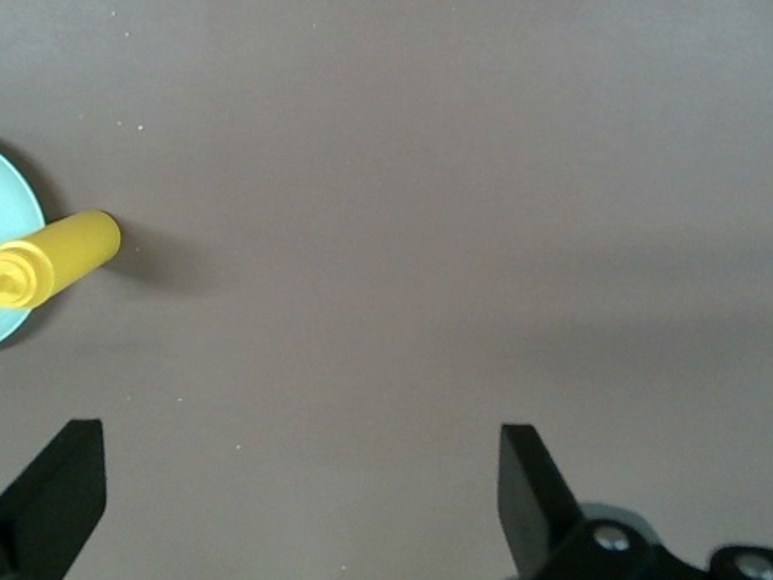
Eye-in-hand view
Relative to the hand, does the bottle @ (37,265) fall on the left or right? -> left
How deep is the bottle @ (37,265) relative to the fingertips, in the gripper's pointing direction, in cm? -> 27.5
